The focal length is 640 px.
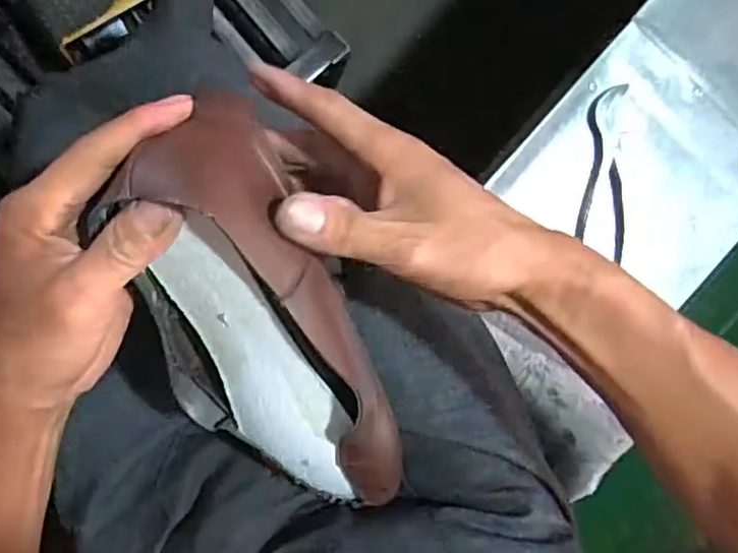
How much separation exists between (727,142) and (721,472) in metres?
0.425

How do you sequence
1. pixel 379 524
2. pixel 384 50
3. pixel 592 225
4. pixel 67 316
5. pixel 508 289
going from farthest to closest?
pixel 384 50 → pixel 592 225 → pixel 379 524 → pixel 508 289 → pixel 67 316

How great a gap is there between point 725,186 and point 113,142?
0.579m

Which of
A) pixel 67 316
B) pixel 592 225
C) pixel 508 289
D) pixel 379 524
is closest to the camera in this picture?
pixel 67 316

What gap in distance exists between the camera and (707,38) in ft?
2.068

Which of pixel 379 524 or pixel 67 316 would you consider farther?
pixel 379 524

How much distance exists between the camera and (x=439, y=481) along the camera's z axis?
16.31 inches

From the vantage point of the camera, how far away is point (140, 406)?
0.439 m

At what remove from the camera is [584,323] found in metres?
0.320

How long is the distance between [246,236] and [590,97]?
1.478ft

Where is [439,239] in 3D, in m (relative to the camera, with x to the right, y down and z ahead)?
(0.033, -0.017, 0.302)

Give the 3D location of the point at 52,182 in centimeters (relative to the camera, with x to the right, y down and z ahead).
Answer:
(-14.3, -4.3, 28.0)

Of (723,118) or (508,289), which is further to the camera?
(723,118)

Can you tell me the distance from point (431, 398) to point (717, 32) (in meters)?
0.472

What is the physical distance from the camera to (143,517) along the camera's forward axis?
1.358 feet

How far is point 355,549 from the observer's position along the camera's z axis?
382 millimetres

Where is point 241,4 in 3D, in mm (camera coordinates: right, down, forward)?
(-204, -435, 1009)

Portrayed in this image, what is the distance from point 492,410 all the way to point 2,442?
295 millimetres

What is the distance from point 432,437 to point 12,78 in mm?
904

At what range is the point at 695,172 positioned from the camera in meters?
0.635

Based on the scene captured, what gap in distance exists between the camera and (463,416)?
1.406 ft

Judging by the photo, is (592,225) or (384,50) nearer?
(592,225)

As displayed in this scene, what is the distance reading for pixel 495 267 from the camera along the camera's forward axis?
30.5 cm
